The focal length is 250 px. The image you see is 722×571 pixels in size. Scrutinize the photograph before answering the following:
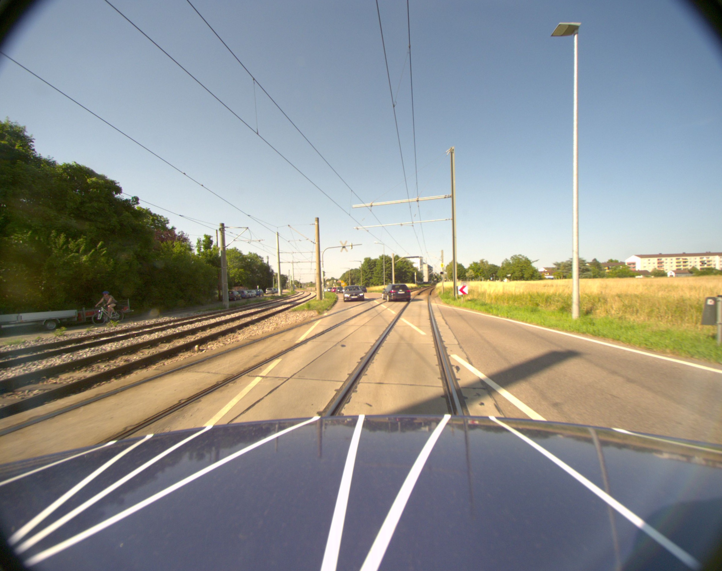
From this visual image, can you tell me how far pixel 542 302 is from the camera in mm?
10413

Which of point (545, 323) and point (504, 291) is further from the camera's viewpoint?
point (504, 291)

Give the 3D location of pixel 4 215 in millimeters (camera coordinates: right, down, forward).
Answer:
(-19466, -3955, 13790)

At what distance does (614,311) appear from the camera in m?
7.66

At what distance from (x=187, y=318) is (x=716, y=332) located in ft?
69.5

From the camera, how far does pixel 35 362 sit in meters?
6.50

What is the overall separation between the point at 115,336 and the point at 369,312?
11.2 meters

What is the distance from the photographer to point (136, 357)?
6983 millimetres

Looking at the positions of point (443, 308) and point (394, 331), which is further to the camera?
point (443, 308)

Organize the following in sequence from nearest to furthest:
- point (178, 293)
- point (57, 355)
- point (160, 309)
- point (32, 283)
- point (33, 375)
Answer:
1. point (33, 375)
2. point (57, 355)
3. point (32, 283)
4. point (160, 309)
5. point (178, 293)

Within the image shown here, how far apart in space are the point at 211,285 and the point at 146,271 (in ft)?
40.7

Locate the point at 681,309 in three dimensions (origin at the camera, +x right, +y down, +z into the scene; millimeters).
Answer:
(7823, 507, 6213)

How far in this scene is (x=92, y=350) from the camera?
26.1 ft

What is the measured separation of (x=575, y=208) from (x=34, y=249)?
24555mm

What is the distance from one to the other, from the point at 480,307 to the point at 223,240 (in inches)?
805

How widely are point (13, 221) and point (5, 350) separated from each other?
11.2 m

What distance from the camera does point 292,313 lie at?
15.2 metres

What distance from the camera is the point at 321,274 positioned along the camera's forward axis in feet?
73.2

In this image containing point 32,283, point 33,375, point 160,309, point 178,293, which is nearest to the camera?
point 33,375

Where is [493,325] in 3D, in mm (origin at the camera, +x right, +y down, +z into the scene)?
(4294, 1227, 8300)

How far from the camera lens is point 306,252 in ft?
144

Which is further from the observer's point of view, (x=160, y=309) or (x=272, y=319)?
(x=160, y=309)

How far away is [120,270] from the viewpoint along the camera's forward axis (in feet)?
54.6
